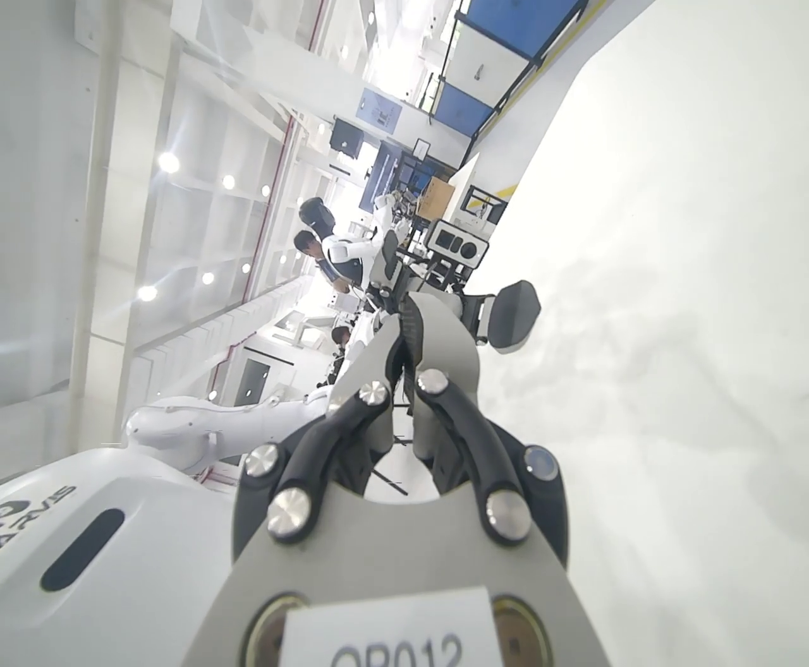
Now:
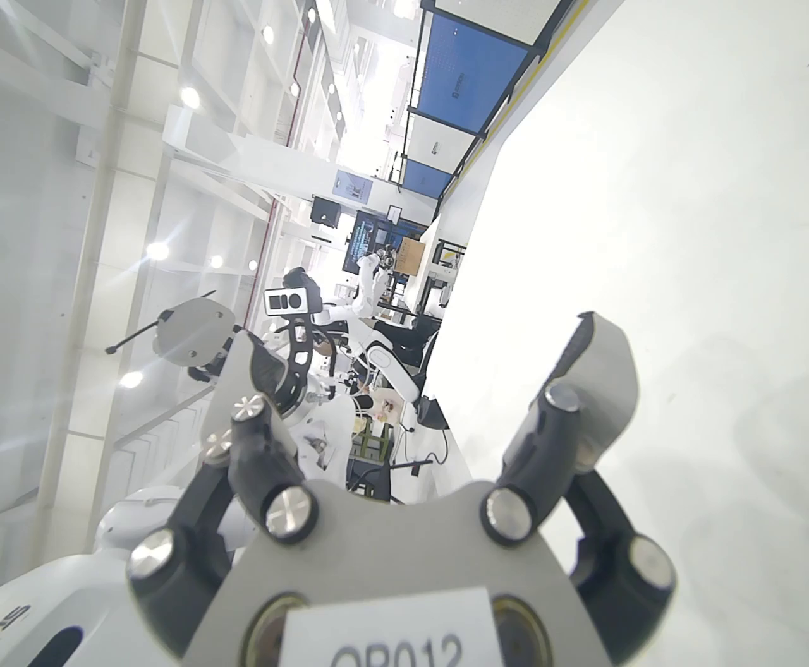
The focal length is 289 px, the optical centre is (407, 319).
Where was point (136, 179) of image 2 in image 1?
[143, 74]
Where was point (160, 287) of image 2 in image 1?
[171, 203]
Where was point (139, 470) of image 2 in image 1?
[157, 377]
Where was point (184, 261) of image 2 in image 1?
[196, 178]
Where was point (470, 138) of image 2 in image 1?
[522, 63]
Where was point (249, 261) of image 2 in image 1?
[262, 185]
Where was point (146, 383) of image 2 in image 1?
[161, 299]
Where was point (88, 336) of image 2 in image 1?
[103, 245]
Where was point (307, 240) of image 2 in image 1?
[324, 169]
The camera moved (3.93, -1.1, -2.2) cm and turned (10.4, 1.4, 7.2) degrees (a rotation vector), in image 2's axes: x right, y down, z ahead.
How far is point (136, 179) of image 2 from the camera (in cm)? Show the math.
Match in image 1: (143, 74)
Lens distortion: too large to triangulate
Depth by eye ≈ 311.4 cm
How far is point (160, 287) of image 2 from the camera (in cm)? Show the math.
Match in image 1: (171, 203)
Lens distortion: small
Corrected for the turn = (171, 203) rotated by (-10.4, -1.4, -7.2) degrees = (161, 288)
Shift in x = 161 - 160 = 1 px, too small to triangulate
Depth by eye ≈ 377.8 cm
